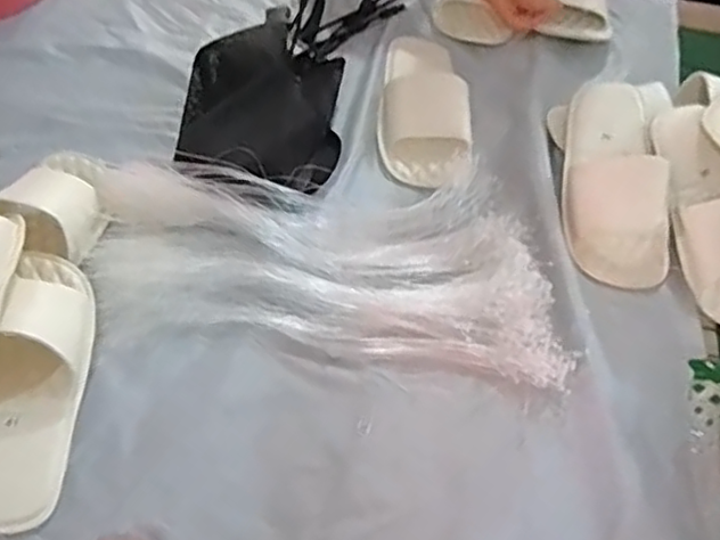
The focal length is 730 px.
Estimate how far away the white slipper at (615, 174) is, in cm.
73.1
